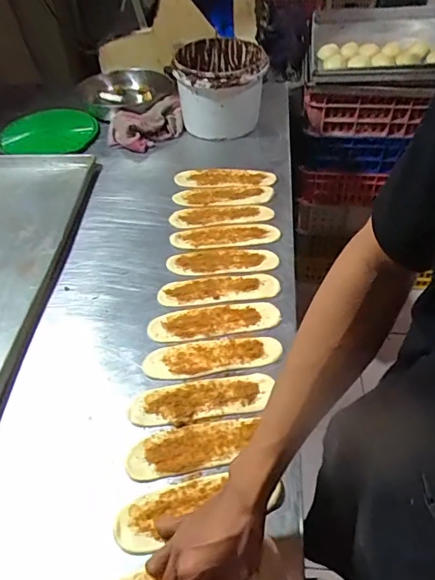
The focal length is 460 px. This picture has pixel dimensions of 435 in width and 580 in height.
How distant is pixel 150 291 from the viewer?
817 mm

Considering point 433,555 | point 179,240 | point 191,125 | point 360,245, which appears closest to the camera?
point 433,555

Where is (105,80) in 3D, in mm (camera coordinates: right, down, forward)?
(-307, -573, 1272)

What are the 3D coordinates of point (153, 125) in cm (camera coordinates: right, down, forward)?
(-15.6, -39.8, 112.6)

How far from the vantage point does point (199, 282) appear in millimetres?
815

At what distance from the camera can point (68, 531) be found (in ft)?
1.841

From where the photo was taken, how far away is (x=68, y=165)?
1.069 m

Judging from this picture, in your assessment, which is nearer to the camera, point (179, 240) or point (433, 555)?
point (433, 555)

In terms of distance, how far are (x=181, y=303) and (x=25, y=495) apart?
0.360 metres

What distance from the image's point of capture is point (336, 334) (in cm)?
43.5

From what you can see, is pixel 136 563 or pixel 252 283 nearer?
pixel 136 563

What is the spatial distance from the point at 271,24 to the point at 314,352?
1.752 m

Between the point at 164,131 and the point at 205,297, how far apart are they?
0.545 meters

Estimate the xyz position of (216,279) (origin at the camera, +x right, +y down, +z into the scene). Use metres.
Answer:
(-0.002, -0.019, 0.822)

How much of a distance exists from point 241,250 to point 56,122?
2.151 ft

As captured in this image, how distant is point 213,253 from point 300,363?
1.449 feet

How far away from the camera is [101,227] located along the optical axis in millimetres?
941

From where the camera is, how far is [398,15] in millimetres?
1656

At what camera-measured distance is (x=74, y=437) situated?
0.629 m

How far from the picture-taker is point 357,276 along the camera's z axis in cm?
42.2

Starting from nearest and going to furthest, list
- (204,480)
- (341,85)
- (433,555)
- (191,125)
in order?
(433,555), (204,480), (191,125), (341,85)

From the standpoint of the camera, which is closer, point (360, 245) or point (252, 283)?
point (360, 245)

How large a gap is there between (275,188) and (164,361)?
1.615 ft
